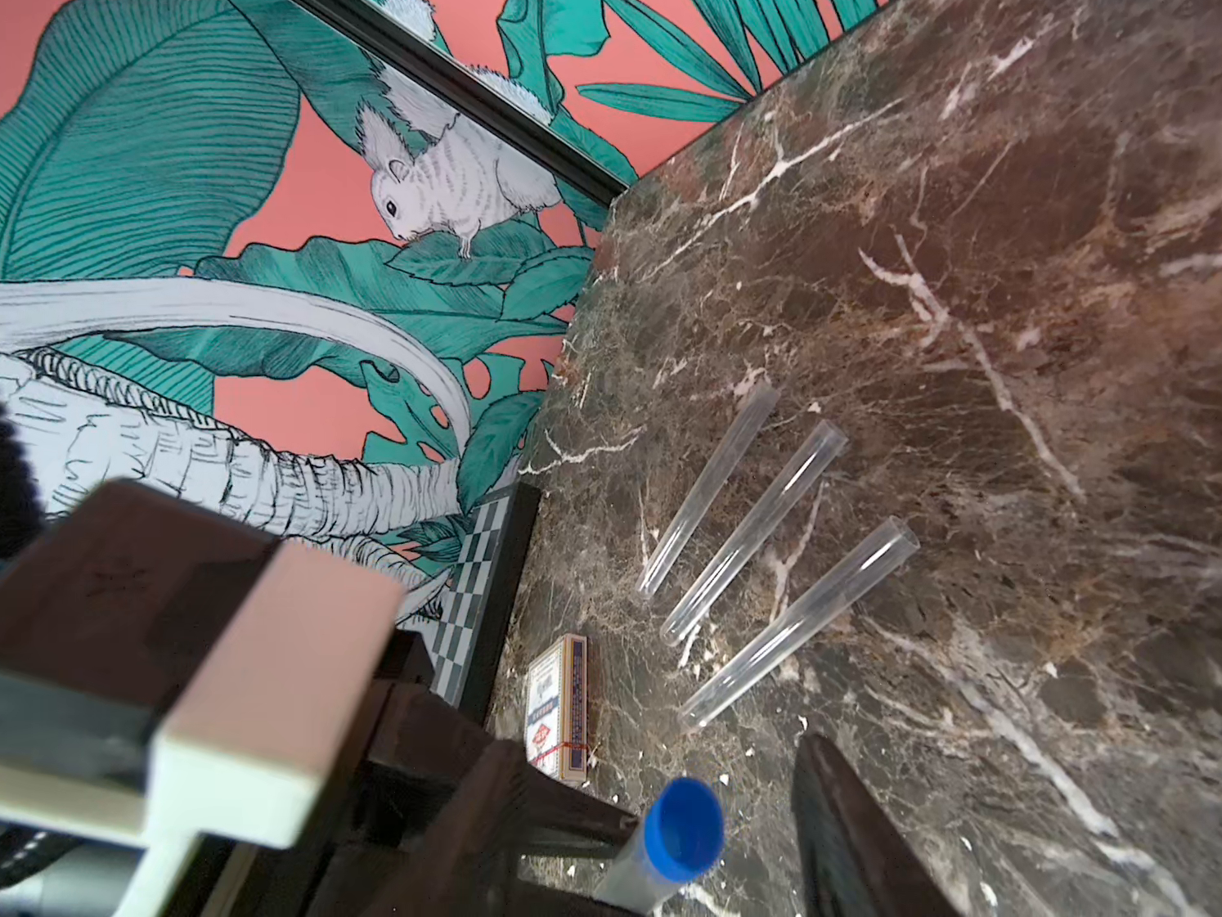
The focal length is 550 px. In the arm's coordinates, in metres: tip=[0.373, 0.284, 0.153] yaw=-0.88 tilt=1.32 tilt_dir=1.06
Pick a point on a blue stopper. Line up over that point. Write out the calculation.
Blue stopper: pixel (685, 823)
Spot straight below the gripper: (1041, 819)
Offset right in the image ≈ -0.002 m
Offset up in the image ≈ -0.009 m
Image right, in the arm's axes = (cos(yaw), sin(yaw)) = (cos(-0.88), sin(-0.88)) = (0.637, -0.771)
Image up, in the arm's axes = (-sin(yaw), cos(yaw)) = (0.771, 0.637)
Move = offset right × image right + offset up × image up = -0.002 × (0.637, -0.771) + (-0.009) × (0.771, 0.637) = (-0.008, -0.004) m
Target = tip + move = (0.373, 0.284) + (-0.008, -0.004) = (0.365, 0.280) m
Distance to move = √((-0.008)² + (-0.004)²) = 0.009 m
Already lined up (within 0.02 m)? 0.009 < 0.02, so yes
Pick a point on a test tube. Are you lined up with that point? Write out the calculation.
Test tube: pixel (891, 543)
Spot straight below the gripper: (1041, 819)
Offset right in the image ≈ -0.016 m
Offset up in the image ≈ 0.086 m
Image right, in the arm's axes = (cos(yaw), sin(yaw)) = (cos(-0.88), sin(-0.88)) = (0.637, -0.771)
Image up, in the arm's axes = (-sin(yaw), cos(yaw)) = (0.771, 0.637)
Move = offset right × image right + offset up × image up = -0.016 × (0.637, -0.771) + 0.086 × (0.771, 0.637) = (0.056, 0.067) m
Target = tip + move = (0.373, 0.284) + (0.056, 0.067) = (0.429, 0.351) m
Distance to move = √(0.056² + 0.067²) = 0.087 m
Lined up (within 0.02 m)? 0.087 ≥ 0.02, so no
